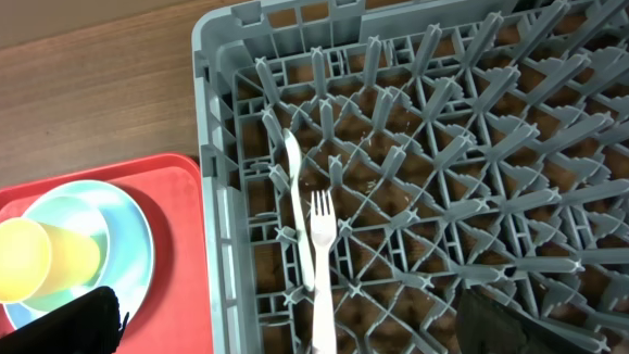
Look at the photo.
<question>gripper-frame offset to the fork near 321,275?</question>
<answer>Right by 0.030m, down by 0.146m, forward by 0.185m</answer>
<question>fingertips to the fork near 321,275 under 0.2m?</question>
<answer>No</answer>
